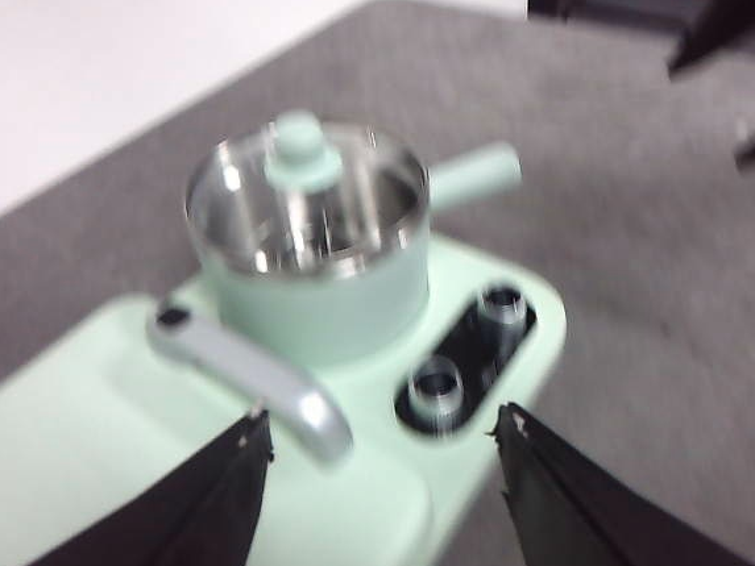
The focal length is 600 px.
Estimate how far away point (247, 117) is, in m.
0.753
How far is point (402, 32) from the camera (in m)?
0.911
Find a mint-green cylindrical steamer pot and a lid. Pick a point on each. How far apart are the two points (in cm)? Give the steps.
Mint-green cylindrical steamer pot: at (344, 277), depth: about 34.2 cm
Lid: at (301, 178), depth: about 36.7 cm
Difference in the image plane: about 6.7 cm
Depth difference = 36.7 - 34.2 = 2.5 cm
Distance = sqrt(difference in the image plane^2 + depth difference^2) = sqrt(6.7^2 + 2.5^2) = 7.2 cm
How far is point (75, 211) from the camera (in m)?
0.634
